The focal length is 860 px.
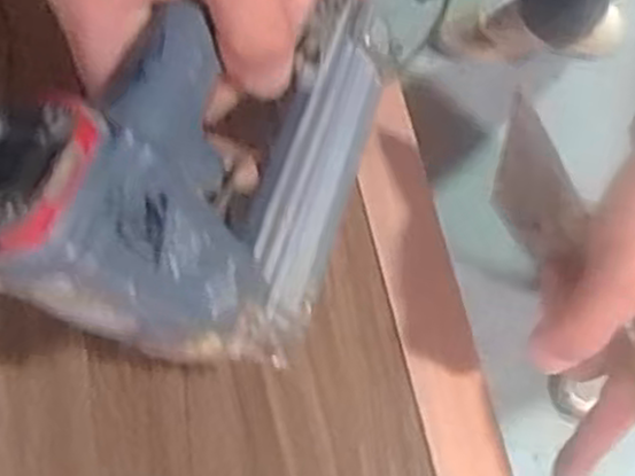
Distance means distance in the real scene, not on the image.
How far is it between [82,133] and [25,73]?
10.38 inches

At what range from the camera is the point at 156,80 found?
30.5 centimetres

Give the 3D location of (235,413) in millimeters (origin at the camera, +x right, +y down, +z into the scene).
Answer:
(-34, 81, 424)

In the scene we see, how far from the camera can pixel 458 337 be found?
408 mm

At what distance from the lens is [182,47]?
1.017ft

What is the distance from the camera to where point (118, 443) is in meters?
0.43

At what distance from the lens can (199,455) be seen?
0.42m

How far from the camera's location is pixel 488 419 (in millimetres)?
393

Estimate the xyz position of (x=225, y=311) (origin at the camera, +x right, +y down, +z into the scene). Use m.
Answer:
(-0.028, 0.024, 0.304)

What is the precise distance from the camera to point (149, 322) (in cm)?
28.7

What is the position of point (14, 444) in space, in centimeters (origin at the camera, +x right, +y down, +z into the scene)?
(-13.2, 9.4, 44.1)

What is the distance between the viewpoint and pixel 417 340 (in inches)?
16.29

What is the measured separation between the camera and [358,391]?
415mm
